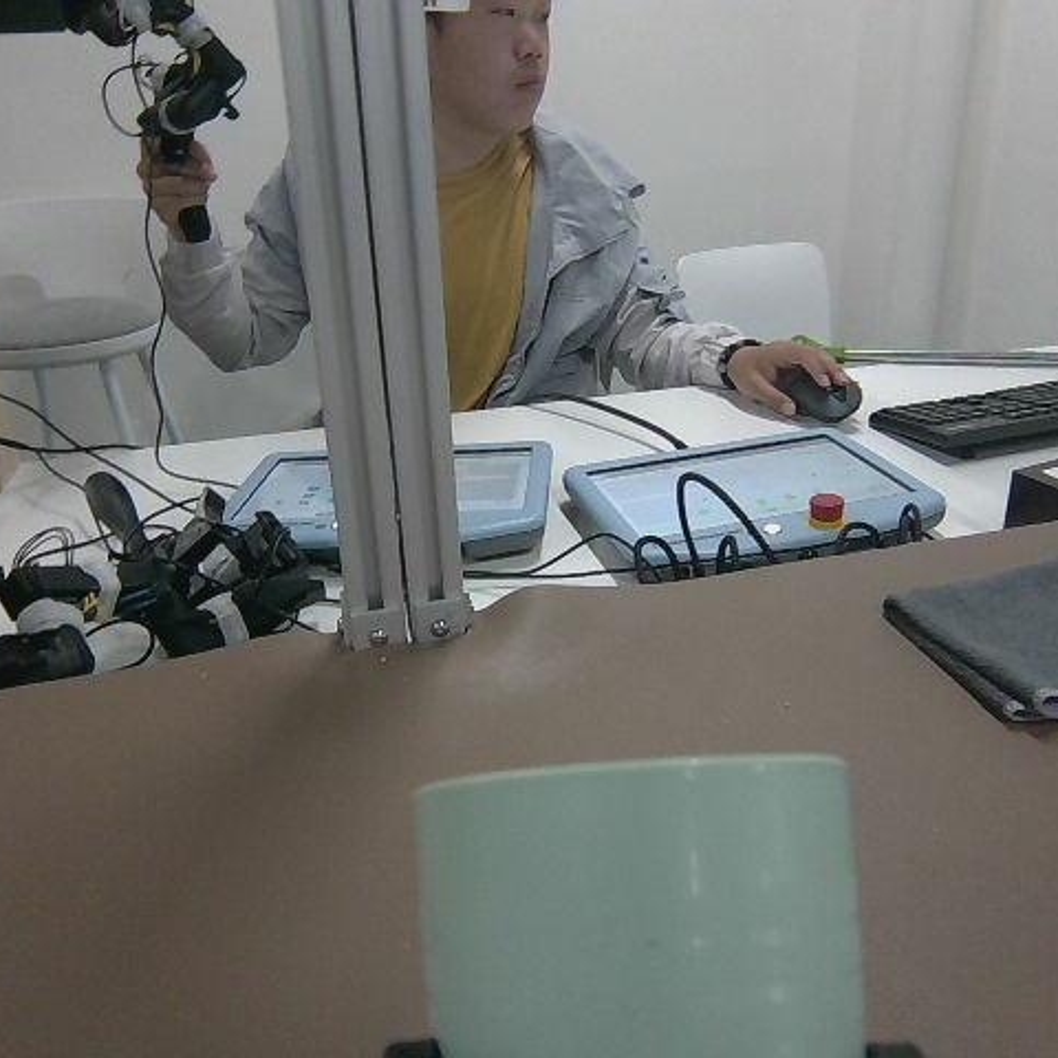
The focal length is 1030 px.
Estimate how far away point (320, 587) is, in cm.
78.9
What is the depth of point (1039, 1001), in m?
0.339
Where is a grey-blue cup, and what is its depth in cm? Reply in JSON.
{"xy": [631, 909], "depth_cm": 12.0}
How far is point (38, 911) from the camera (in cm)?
38.9
